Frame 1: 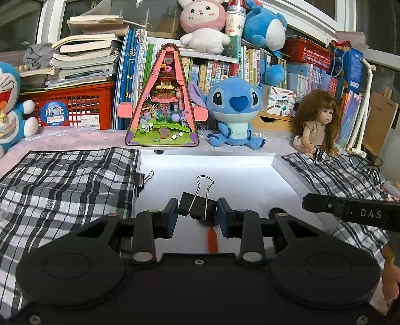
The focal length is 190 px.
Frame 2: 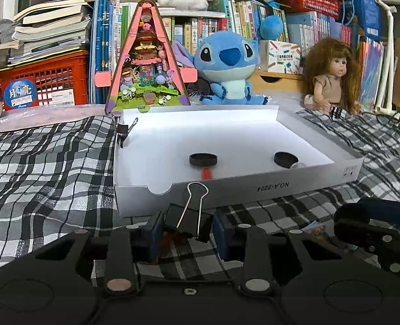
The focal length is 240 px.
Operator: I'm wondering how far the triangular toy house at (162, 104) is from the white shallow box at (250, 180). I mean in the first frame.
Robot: Just about 26cm.
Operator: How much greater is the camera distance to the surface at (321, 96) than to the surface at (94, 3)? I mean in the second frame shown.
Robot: The surface at (321, 96) is 14cm farther back.
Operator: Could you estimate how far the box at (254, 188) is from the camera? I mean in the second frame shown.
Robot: I'd estimate 22cm.
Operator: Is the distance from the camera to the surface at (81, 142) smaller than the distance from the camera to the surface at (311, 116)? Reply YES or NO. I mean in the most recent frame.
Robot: YES
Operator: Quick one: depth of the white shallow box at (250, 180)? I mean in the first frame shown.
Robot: That's 35cm.
